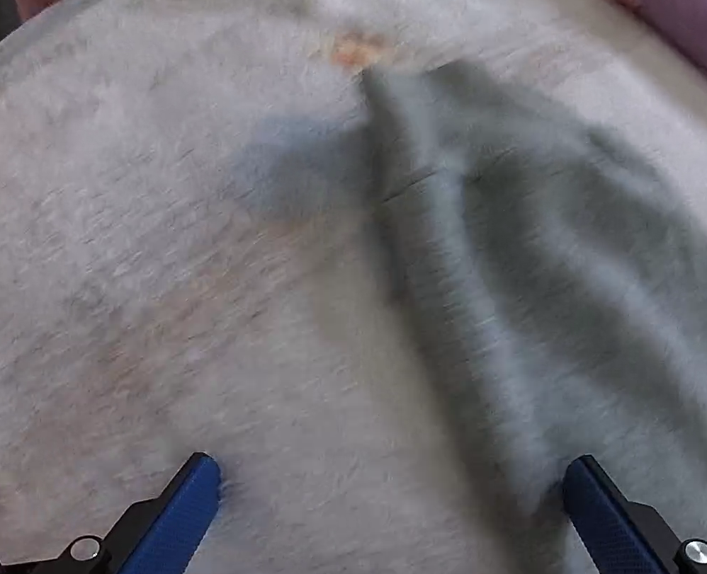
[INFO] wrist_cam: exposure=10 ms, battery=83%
### In this image, which is closer: the point at <348, 117> or the point at <122, 409>? Reply in plain English.
Pretty sure it's the point at <122, 409>.

### Range to the spot at <534, 278>? Reply in plain English.
It's roughly 10.8 centimetres from the lens.

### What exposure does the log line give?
10 ms

### Guess how far the point at <39, 472> is from the lens. Reply in plain English.
Looks like 8.2 centimetres.

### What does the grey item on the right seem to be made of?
Soft fabric

### Ranking the point at <492, 25> and the spot at <108, 306> by distance from the camera, which comes out farther? Reply in plain English.
The point at <492, 25> is farther.

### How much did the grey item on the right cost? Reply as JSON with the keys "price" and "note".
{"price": null, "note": "The price can't be told from the photo."}

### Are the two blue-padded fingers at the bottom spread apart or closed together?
They are spread apart, with a wide gap between them.

